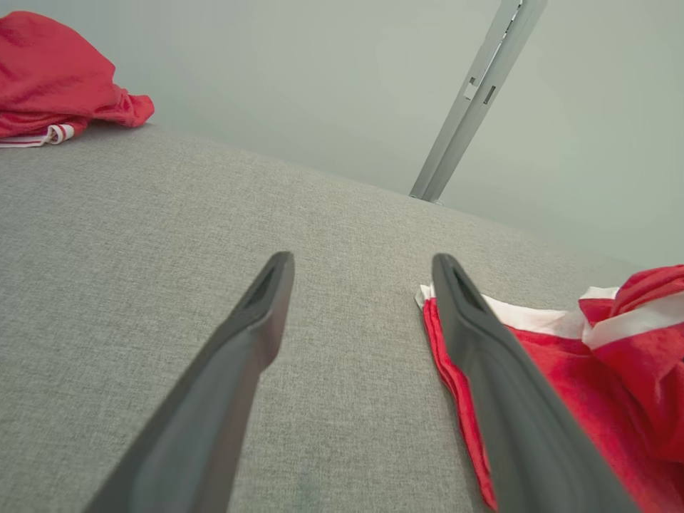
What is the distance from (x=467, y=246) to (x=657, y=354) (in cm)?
21.2

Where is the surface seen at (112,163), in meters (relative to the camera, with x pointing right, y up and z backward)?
(-0.202, 0.082, -0.303)

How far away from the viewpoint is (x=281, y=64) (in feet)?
1.994

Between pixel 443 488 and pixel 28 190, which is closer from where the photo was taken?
pixel 443 488

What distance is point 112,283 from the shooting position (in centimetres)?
20.9

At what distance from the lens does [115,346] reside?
0.183 m

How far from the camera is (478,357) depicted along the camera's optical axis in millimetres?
75

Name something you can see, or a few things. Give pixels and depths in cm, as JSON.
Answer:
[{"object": "garment", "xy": [641, 355], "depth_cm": 19.0}]

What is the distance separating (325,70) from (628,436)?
2.105 feet

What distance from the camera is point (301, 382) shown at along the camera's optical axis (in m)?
0.200

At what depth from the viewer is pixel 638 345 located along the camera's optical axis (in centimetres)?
19.2

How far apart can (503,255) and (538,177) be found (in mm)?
479

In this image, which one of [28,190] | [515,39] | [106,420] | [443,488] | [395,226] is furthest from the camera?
[515,39]

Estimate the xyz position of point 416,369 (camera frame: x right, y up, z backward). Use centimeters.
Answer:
(4.9, -7.4, -23.0)

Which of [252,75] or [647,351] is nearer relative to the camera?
[647,351]

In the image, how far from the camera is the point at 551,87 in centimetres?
64.4

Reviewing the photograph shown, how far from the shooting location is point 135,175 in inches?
11.66

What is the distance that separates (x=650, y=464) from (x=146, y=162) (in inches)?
17.62
